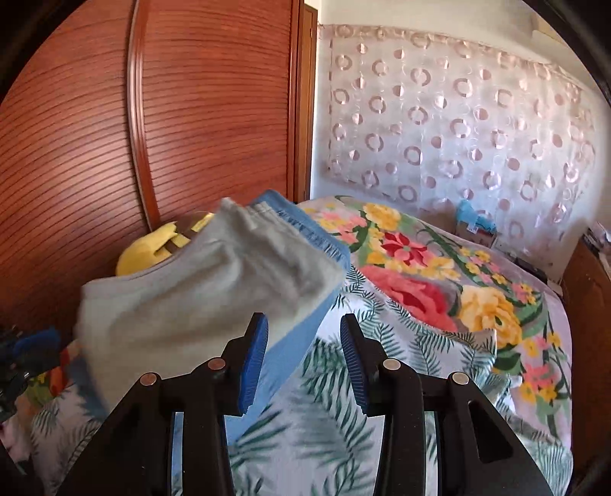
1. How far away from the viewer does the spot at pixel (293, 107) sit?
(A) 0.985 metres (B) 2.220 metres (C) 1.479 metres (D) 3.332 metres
A
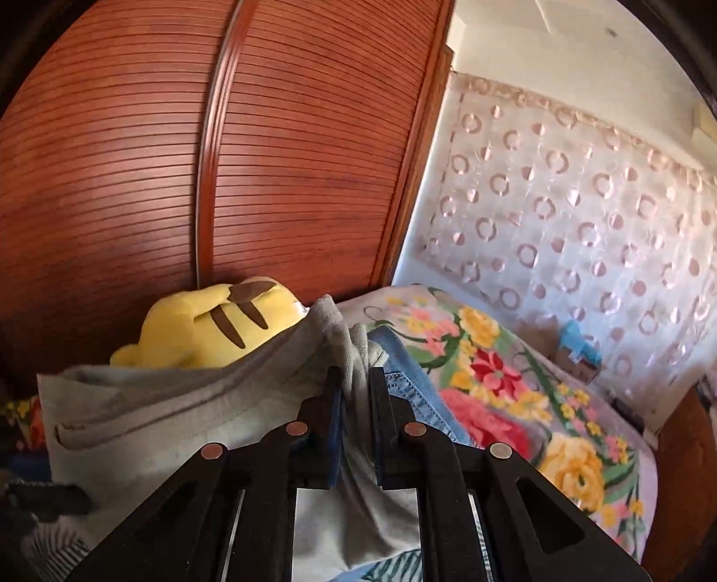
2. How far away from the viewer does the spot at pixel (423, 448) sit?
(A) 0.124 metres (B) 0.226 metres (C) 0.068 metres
C
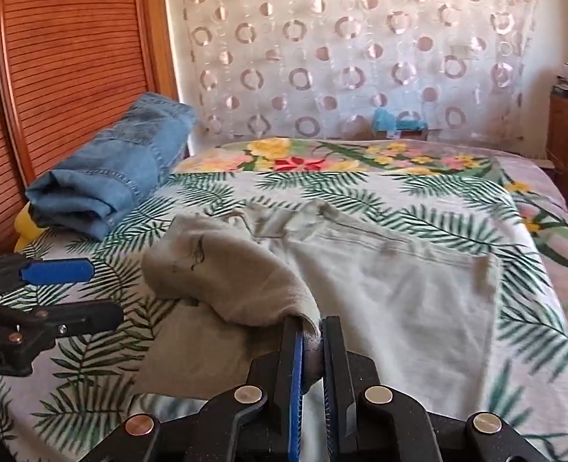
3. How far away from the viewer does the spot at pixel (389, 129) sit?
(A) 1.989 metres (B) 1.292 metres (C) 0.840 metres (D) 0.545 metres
A
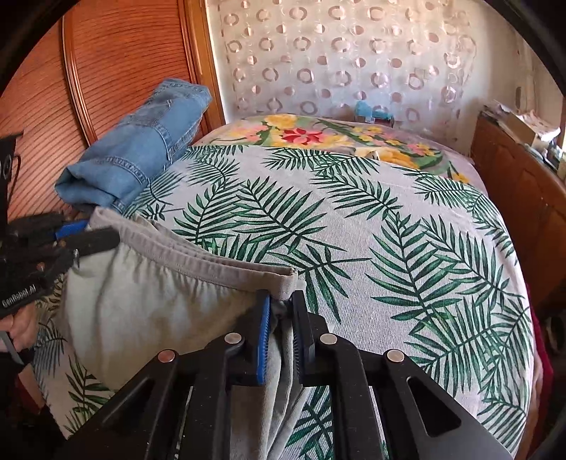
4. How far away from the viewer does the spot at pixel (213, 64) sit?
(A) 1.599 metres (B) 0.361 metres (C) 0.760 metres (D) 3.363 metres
A
